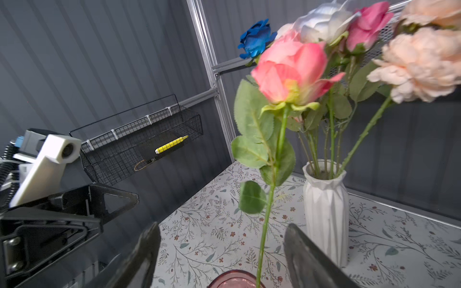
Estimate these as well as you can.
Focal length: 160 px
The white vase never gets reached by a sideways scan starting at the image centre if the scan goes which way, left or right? Left
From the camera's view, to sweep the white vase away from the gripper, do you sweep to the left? No
